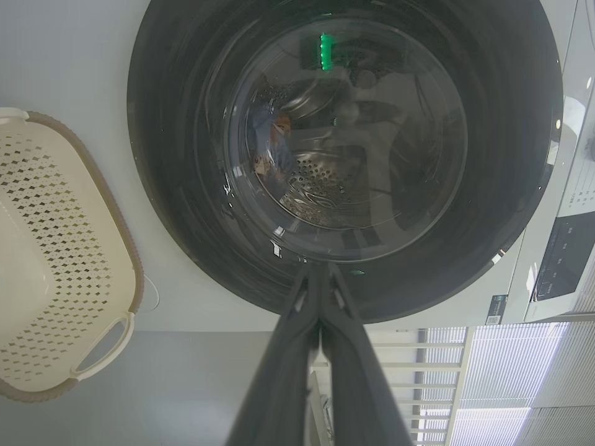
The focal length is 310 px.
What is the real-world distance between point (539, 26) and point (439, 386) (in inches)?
76.32

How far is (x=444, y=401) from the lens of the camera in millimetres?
1752

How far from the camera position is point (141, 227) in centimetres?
46.0

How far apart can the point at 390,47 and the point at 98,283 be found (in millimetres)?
508

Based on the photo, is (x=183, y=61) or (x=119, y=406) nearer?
(x=183, y=61)

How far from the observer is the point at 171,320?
0.555 m

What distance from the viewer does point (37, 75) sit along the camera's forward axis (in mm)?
371

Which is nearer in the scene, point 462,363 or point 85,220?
point 85,220

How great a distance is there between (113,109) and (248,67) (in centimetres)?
17.4

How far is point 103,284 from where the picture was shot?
472 millimetres

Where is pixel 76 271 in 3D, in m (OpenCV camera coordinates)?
(-0.328, 0.072, 0.475)

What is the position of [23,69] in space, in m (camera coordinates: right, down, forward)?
(-0.329, -0.185, 0.371)

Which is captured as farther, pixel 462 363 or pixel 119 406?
pixel 462 363

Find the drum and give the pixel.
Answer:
[315, 180]

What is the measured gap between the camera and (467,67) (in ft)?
0.912

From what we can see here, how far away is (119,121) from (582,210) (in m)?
0.593

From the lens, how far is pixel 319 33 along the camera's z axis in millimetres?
311

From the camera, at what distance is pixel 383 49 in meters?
0.311
